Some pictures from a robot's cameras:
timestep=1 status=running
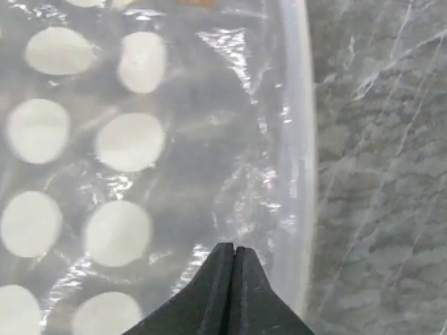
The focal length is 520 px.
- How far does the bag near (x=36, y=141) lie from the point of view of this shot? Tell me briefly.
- About 29.5 cm.
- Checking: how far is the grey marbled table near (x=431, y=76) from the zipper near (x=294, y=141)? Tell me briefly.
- That's roughly 9.5 cm.
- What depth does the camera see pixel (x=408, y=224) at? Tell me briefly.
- Around 30.9 cm.
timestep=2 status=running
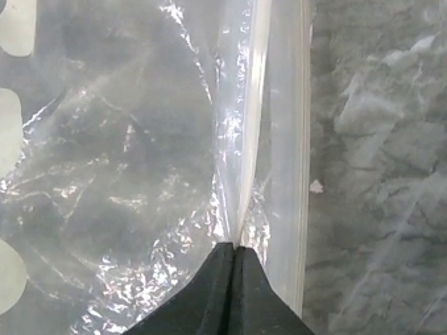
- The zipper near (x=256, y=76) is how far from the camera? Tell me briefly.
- 17.9 cm, roughly.
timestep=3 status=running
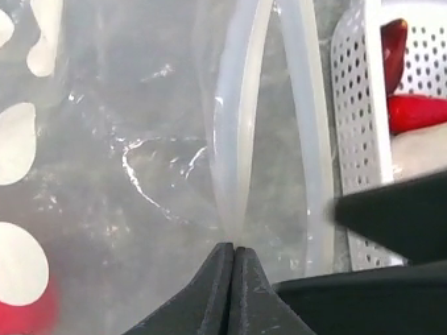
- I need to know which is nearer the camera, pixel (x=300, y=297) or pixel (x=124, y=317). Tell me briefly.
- Pixel (x=300, y=297), by the look of it.
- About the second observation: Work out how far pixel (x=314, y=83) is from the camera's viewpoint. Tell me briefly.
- The camera is 19.7 cm from pixel (x=314, y=83).
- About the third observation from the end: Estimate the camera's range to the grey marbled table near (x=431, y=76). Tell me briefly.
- That's 30.8 cm.
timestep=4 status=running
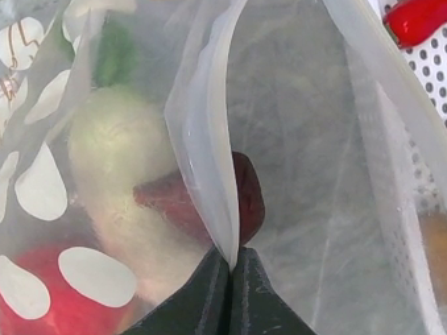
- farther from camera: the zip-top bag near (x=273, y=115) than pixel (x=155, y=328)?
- yes
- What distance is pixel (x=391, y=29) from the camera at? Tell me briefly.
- Roughly 34.4 cm from the viewpoint.
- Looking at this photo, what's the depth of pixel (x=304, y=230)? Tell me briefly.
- Maybe 36.5 cm.
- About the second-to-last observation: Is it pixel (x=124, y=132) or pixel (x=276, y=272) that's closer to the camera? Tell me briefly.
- I'd say pixel (x=124, y=132).
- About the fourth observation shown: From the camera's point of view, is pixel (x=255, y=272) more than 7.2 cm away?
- yes
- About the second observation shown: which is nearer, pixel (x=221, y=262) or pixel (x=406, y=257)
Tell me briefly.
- Closer: pixel (x=221, y=262)
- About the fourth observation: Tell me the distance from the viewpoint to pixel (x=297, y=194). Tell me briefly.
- 36.2 cm.
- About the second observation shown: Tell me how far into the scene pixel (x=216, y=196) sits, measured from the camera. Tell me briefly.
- About 19.8 cm from the camera.
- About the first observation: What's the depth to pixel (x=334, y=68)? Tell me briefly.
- Pixel (x=334, y=68) sits about 30.7 cm away.
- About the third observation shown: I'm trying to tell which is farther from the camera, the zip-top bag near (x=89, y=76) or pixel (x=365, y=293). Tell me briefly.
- The zip-top bag near (x=89, y=76) is farther.
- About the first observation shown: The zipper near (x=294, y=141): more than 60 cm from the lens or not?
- no
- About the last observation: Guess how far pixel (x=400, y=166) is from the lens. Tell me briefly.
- About 28.2 cm from the camera.
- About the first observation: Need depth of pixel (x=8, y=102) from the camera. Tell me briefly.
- It's about 29.7 cm away.
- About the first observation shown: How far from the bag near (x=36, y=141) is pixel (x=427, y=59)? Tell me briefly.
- 23.3 cm or so.
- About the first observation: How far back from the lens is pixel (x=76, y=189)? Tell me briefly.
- 29.4 cm or so.
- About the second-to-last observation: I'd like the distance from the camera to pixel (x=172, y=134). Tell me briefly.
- 32.1 cm, roughly.
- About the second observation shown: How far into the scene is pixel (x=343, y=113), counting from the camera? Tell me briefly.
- Around 19.6 cm.
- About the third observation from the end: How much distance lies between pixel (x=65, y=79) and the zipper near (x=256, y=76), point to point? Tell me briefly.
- I get 8.2 cm.
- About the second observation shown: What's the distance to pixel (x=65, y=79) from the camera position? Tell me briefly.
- About 21.4 cm from the camera.
